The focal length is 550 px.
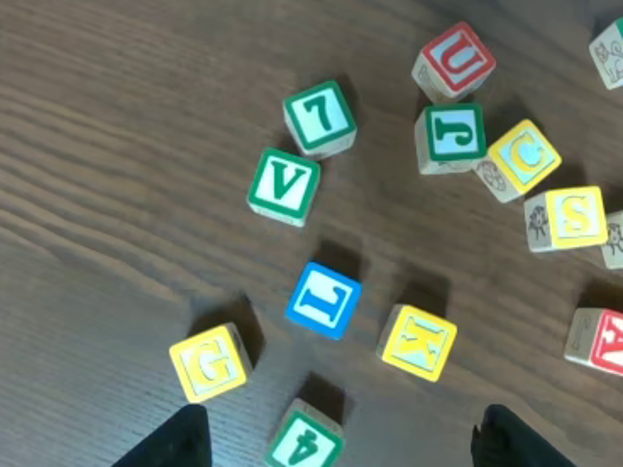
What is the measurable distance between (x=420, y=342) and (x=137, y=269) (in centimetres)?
15.6

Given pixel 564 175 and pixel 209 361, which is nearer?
pixel 209 361

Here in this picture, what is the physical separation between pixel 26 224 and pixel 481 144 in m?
0.247

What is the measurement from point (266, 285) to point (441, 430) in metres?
0.123

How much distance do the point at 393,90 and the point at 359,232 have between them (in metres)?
0.085

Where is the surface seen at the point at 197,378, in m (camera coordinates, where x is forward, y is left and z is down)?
(0.267, 0.055, 0.070)

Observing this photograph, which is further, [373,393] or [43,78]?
[43,78]

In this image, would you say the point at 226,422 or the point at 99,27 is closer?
the point at 226,422

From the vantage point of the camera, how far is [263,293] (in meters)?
0.302

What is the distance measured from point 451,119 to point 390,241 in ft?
0.240

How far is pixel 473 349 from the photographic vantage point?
0.298 metres

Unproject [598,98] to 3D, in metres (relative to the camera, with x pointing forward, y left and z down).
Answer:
(0.314, -0.169, -0.079)

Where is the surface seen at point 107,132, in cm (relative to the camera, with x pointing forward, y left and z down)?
(31.2, 11.3, -5.6)

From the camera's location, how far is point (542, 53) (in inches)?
12.50

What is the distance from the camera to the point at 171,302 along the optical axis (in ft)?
0.988

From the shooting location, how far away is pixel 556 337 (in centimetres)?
29.9

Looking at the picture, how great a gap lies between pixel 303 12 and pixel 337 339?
0.187 meters

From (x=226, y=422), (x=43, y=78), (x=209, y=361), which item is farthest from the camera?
(x=43, y=78)

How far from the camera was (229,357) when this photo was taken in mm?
268

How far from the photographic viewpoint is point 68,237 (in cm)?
30.5

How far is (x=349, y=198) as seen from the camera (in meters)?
0.308

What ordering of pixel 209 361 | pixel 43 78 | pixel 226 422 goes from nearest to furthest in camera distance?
1. pixel 209 361
2. pixel 226 422
3. pixel 43 78

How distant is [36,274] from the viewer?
0.994 ft
